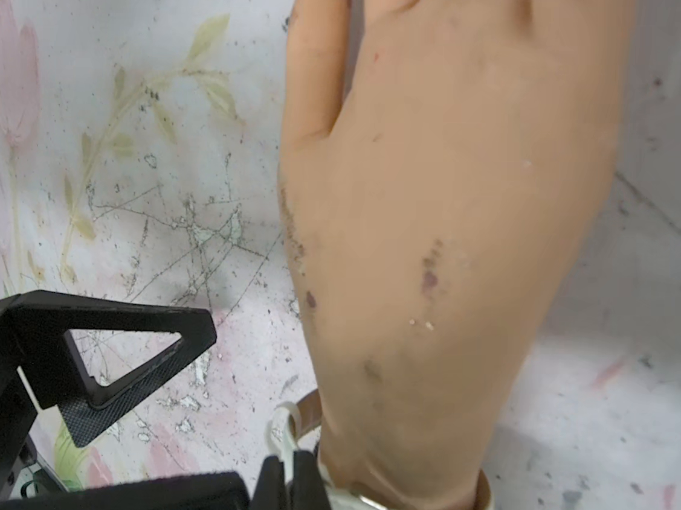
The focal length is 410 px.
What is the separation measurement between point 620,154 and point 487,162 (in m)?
0.040

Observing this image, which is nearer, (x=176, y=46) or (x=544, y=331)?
(x=544, y=331)

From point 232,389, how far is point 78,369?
0.239 ft

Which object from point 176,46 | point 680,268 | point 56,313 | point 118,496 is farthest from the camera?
point 176,46

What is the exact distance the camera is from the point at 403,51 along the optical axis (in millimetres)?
94

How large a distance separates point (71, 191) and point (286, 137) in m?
0.224

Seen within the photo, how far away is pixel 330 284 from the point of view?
0.347 ft

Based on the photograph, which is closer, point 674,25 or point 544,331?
point 674,25

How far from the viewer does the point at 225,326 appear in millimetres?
196

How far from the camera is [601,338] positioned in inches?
4.53

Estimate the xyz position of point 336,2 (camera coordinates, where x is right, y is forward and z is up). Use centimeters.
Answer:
(-0.2, 11.0, 6.4)

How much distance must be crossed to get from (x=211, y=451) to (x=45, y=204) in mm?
220

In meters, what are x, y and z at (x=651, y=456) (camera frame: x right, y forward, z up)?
(0.076, 0.115, -0.047)

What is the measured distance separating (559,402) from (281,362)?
0.338ft

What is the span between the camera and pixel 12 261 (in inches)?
13.89

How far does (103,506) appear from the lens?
7.8 cm

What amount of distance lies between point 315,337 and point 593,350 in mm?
72

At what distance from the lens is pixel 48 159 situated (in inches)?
10.55

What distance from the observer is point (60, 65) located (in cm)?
23.3

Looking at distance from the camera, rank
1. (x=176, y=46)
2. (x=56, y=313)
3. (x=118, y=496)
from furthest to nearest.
(x=176, y=46) > (x=56, y=313) > (x=118, y=496)

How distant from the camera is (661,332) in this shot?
0.108m

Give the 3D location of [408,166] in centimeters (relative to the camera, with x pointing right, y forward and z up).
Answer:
(1.4, 9.4, 1.9)

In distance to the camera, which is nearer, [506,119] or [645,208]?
[506,119]
